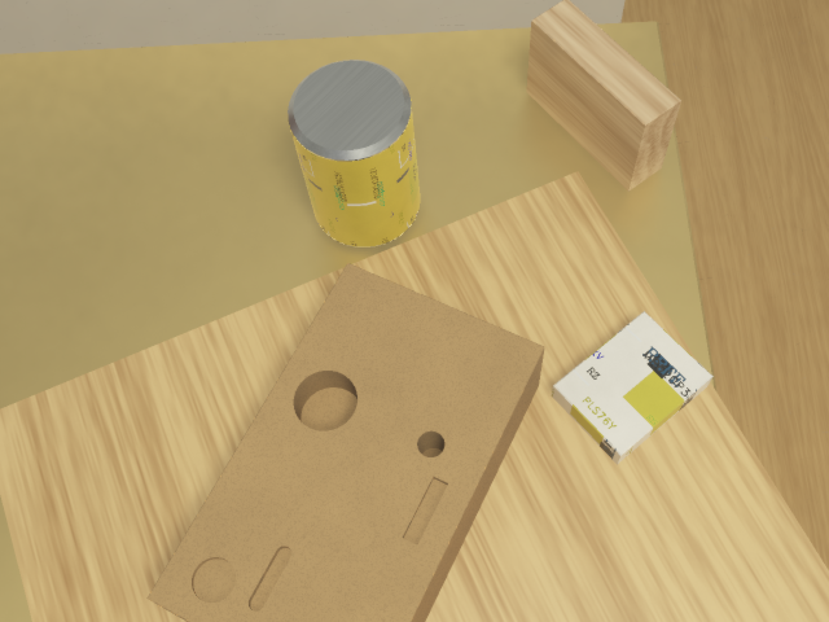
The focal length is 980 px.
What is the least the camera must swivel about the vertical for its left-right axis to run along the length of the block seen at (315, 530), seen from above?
63°
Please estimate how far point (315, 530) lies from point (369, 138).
8.8 inches
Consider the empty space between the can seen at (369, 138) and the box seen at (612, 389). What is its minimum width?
5.9 inches
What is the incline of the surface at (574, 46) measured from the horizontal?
1°
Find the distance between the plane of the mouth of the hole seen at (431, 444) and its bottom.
1.2 inches
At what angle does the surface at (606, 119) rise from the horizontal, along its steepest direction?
90°
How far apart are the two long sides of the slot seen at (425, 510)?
0.4 inches
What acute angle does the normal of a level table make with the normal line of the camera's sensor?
26°
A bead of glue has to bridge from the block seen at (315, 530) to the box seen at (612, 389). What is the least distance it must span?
0.4 inches
